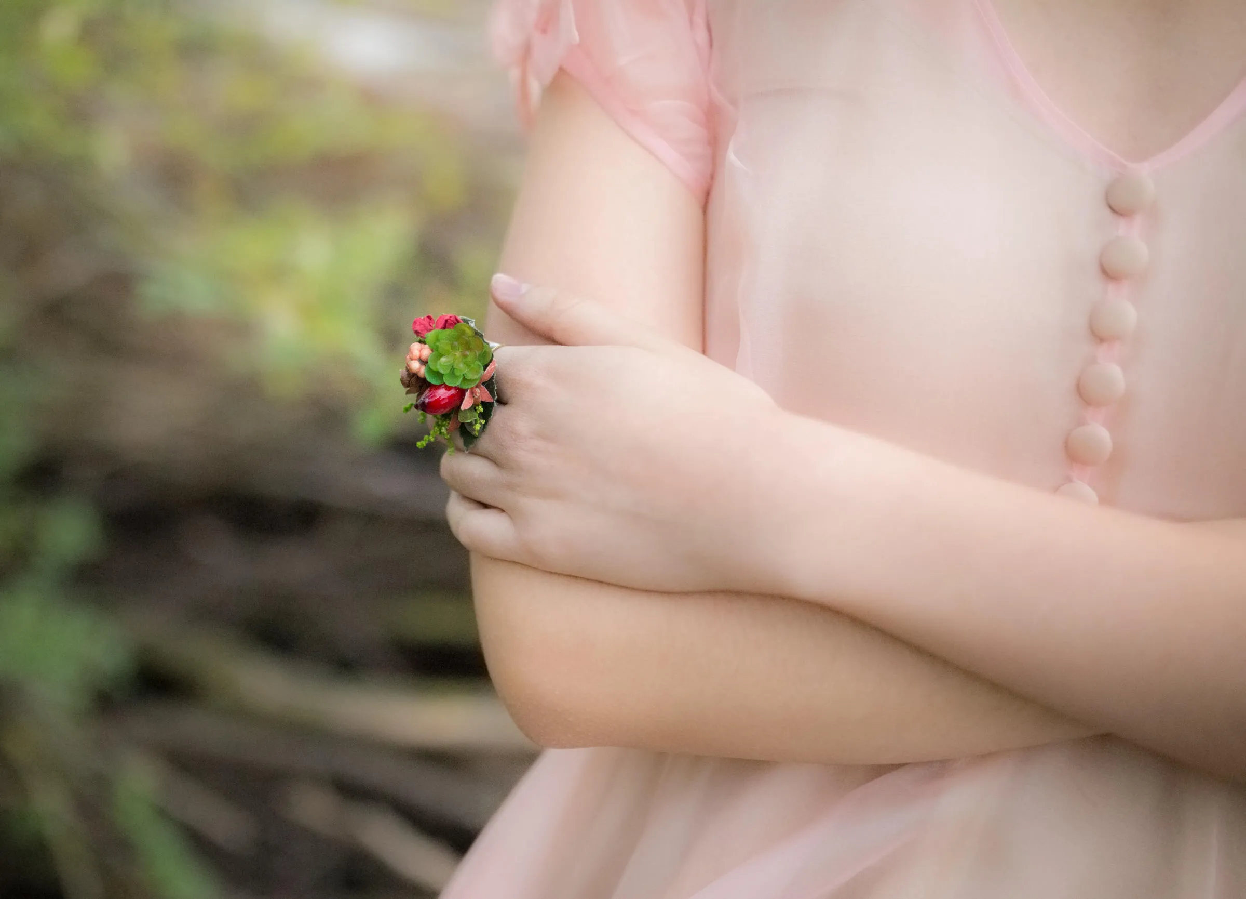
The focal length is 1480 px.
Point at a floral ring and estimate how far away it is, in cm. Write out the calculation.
Position in the image: (450, 378)
Edges: (444, 316), (452, 451)
Apparent span = sqrt((452 - 444)^2 + (451 - 316)^2) = 135 px
Physical span: about 4.0 cm
Distance = focal length * physical span / apparent span = 1480 * 4.0 / 135 = 43.9 cm
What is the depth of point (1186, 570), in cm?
38.9
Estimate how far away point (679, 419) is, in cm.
41.2
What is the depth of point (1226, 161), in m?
0.408
